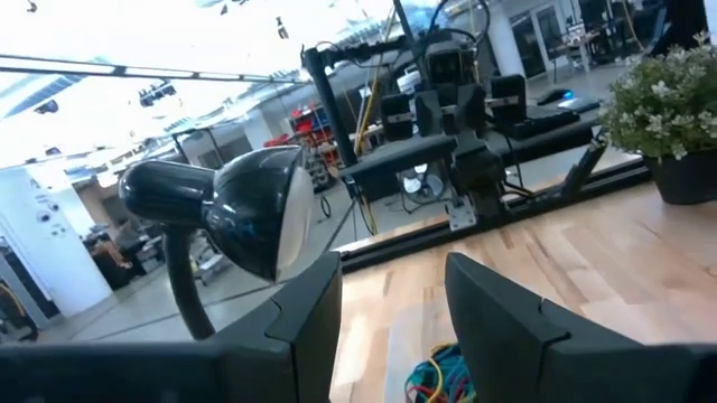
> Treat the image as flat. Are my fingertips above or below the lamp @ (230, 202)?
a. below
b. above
a. below
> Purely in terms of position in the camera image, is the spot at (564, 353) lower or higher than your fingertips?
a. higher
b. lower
b. lower
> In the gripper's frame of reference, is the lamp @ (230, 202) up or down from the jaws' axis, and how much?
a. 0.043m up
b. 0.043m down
b. 0.043m down
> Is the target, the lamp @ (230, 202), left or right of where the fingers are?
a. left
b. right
a. left
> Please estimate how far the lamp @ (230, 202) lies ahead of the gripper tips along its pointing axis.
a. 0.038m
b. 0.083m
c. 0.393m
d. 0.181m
d. 0.181m
